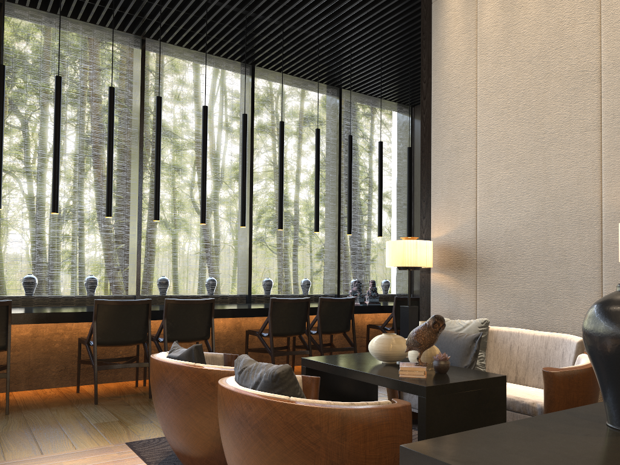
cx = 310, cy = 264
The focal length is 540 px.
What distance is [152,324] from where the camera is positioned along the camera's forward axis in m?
5.32

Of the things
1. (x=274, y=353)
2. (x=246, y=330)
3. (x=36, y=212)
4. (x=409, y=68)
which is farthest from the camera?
(x=409, y=68)

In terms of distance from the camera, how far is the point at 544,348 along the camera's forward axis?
10.9ft

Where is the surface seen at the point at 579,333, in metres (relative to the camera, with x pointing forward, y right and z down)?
(3.43, 1.72, 0.44)

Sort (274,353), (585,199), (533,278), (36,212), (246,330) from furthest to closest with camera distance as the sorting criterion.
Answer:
(36,212) > (246,330) > (274,353) > (533,278) > (585,199)

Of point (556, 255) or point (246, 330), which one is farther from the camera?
point (246, 330)

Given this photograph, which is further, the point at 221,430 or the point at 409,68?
the point at 409,68

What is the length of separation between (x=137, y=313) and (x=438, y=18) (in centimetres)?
354

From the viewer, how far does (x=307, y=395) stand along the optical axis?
2.47 meters

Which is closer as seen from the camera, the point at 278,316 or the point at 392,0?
the point at 278,316

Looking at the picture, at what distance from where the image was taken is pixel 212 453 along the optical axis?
251cm

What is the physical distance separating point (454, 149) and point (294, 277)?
18.8m

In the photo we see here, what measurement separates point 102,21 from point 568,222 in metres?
5.56

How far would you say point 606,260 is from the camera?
3.30m

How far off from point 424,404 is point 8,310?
124 inches

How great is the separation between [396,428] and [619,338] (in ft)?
2.53

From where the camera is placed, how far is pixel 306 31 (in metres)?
6.45

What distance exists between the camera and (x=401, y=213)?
9.12 m

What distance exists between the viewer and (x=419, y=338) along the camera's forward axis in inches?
105

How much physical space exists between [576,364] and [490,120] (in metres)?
1.94

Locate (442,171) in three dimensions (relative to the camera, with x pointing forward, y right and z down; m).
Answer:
(4.43, 1.10, -0.77)

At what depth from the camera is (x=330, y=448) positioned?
1.75 meters

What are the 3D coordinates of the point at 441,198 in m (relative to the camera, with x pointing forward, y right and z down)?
(4.44, 1.09, -0.54)
